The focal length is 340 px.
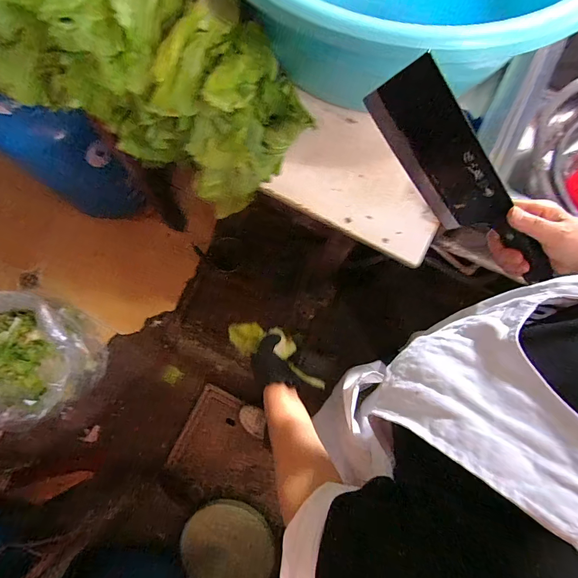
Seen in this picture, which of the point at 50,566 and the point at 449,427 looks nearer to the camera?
the point at 449,427

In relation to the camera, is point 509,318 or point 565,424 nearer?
point 565,424

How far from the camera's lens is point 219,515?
1139mm

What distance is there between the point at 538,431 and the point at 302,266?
1219 millimetres

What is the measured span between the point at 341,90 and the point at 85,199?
3.403 ft

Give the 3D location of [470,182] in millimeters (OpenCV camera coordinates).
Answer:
(190, -111, 358)

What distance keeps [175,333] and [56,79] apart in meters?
0.940

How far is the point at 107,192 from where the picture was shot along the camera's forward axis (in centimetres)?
117.1

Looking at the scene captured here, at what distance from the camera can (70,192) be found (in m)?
1.192

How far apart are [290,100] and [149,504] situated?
47.61 inches

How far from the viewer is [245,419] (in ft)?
3.978

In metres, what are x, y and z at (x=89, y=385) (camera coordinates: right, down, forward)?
(-0.705, 0.339, 1.208)

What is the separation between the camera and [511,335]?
0.222 meters

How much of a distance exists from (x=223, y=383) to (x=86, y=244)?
0.756 meters

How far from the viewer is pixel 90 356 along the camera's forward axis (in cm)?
116.1

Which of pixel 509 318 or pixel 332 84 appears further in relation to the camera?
pixel 332 84

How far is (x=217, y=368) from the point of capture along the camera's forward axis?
135.2cm

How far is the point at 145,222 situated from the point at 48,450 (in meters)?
0.895

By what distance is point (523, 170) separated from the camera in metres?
0.904

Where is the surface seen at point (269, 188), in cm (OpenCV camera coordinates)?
(-3.6, -18.2, 61.9)

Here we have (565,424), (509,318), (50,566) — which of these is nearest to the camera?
(565,424)

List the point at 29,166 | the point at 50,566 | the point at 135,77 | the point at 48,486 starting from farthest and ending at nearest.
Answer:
the point at 48,486 > the point at 29,166 > the point at 50,566 > the point at 135,77

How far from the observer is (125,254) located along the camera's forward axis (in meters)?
1.358
